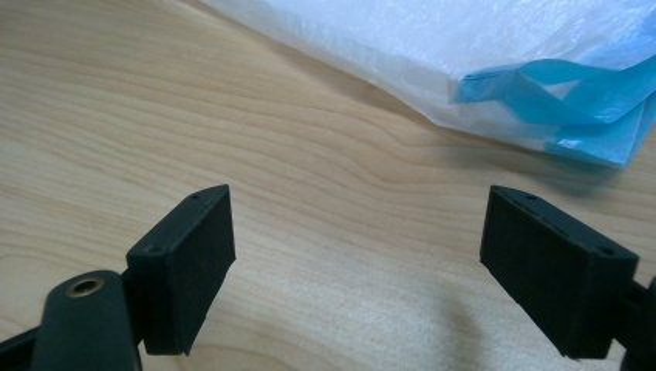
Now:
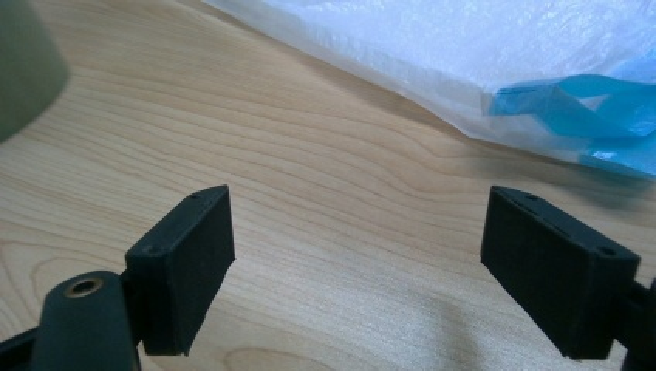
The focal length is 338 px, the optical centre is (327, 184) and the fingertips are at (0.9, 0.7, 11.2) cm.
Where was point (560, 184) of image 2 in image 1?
[528, 173]
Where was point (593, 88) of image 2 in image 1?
[559, 74]
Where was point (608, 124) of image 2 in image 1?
[574, 111]
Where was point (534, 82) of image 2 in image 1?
[497, 68]
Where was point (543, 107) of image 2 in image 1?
[505, 93]
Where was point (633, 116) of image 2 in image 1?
[601, 103]
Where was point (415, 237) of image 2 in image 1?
[378, 228]
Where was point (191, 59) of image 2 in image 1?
[160, 48]
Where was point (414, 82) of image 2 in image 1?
[383, 69]
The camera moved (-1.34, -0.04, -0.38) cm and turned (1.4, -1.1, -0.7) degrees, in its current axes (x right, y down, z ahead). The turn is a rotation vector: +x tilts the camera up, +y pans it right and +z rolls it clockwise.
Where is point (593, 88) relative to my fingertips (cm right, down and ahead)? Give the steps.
Match in image 1: (559, 74)
Lens distortion: small
Without the rotation = (559, 74) rotated by (-1.4, 1.1, 0.7) degrees = (568, 85)
Shift in x = 568 − 593 = -25 px
Pixels from centre = 568 − 327 = 241 px
Depth = (focal length × move right − pixels from centre × move ahead) ÷ shift = (338 × (-1.34) − 241 × (-0.38)) ÷ (-25) = (-452.92 − (-91.58)) ÷ (-25) = -361.34 ÷ (-25) = 14.5 cm
Right of the camera ≈ 11.6 cm
Down from the camera ≈ -4.2 cm
From the fingertips = (right, down, depth) − fingertips = (11.6, -4.2, 14.5) − (0.9, 0.7, 11.2) = (10.7, -4.9, 3.3) cm
Would closing now pinch that exact spot? no
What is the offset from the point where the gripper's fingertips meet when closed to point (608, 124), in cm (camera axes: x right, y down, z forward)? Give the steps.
Match in image 1: (574, 111)
Lens distortion: small
Without the rotation = (574, 111) rotated by (-1.4, 1.1, 0.7) degrees = (584, 122)
Shift in x = 584 − 608 = -24 px
Pixels from centre = 584 − 327 = 257 px
Depth = (focal length × move right − pixels from centre × move ahead) ÷ shift = (338 × (-1.34) − 257 × (-0.38)) ÷ (-24) = (-452.92 − (-97.66)) ÷ (-24) = -355.26 ÷ (-24) = 14.8 cm
Right of the camera ≈ 12.5 cm
Down from the camera ≈ -2.7 cm
From the fingertips = (right, down, depth) − fingertips = (12.5, -2.7, 14.8) − (0.9, 0.7, 11.2) = (11.6, -3.4, 3.6) cm
Would closing now pinch that exact spot? no
